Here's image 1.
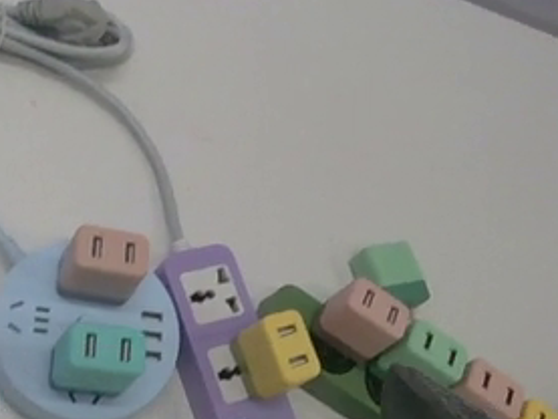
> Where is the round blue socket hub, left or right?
left
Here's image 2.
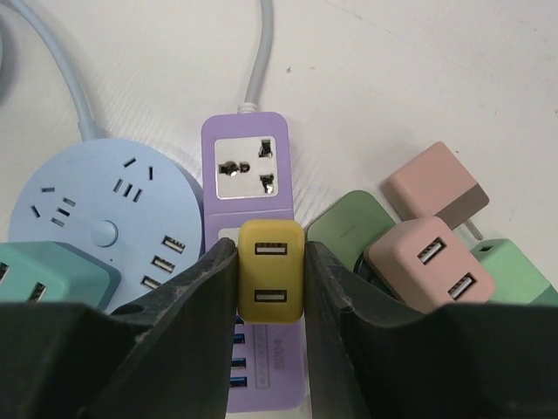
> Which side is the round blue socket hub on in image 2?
left
